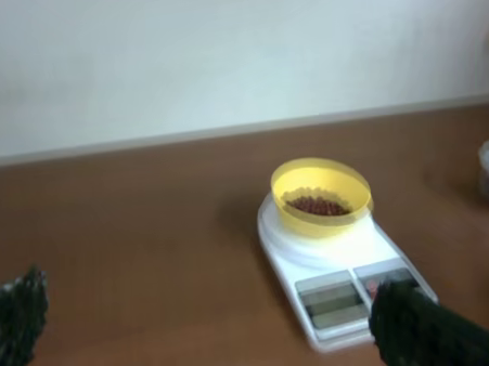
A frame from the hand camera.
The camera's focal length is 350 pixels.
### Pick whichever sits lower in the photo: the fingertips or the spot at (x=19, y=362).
the spot at (x=19, y=362)

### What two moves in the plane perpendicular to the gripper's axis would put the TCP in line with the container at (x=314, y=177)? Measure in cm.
13.7 to the right and 14.7 down

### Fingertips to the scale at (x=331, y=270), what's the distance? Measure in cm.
35.3

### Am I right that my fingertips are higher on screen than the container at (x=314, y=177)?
no

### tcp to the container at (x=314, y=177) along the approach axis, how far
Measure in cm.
36.1

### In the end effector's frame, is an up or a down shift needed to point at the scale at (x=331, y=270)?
down

